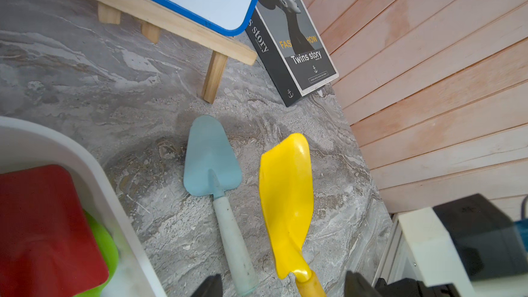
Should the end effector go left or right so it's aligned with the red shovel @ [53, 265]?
left

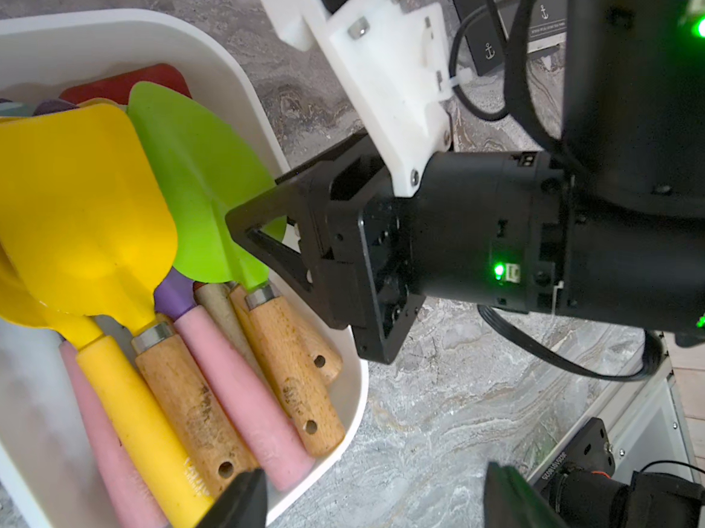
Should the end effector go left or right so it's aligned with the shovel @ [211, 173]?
left

